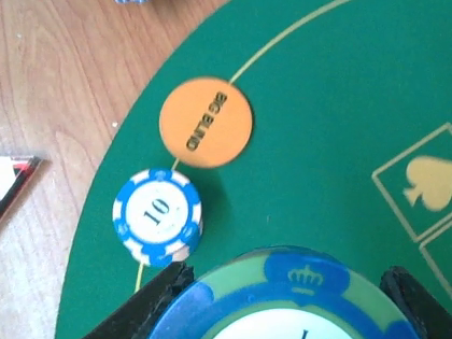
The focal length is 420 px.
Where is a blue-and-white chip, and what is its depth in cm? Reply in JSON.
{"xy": [156, 210], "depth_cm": 19.3}
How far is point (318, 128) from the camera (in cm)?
23.3
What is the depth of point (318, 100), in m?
0.236
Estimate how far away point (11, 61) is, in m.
0.228
